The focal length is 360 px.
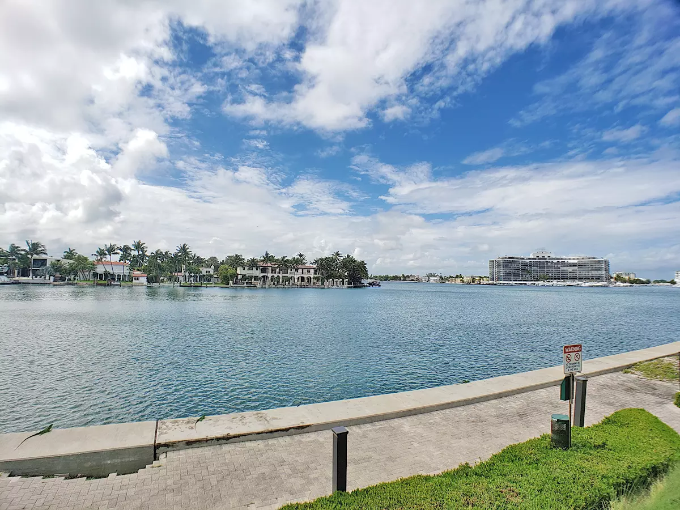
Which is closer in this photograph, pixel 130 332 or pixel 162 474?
pixel 162 474

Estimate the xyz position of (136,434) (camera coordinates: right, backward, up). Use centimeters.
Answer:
(-399, -701, -352)

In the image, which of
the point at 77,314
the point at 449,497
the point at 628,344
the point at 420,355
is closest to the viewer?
the point at 449,497

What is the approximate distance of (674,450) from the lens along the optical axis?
20.0 feet

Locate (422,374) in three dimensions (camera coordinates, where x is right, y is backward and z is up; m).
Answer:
(4.02, -17.42, -5.82)

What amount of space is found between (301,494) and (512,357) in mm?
19947

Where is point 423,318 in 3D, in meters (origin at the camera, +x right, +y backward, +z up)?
(9.98, -42.94, -7.67)

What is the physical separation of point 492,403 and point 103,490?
355 inches

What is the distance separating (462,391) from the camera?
10438 mm

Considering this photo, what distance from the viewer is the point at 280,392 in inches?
563

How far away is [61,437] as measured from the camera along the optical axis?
268 inches

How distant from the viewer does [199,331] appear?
3005cm

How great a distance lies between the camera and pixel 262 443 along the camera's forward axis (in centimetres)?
716

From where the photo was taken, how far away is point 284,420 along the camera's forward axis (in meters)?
7.95

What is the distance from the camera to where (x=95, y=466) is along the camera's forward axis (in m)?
6.17

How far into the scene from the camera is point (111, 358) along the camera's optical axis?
1967 centimetres

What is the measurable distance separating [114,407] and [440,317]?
3775cm

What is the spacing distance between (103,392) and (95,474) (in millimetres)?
9928

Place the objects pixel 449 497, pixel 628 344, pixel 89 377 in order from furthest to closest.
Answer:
pixel 628 344 → pixel 89 377 → pixel 449 497

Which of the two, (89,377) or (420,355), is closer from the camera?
(89,377)

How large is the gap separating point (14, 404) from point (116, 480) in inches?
436

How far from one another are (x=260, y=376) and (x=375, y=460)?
36.4 feet

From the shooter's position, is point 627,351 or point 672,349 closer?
point 672,349
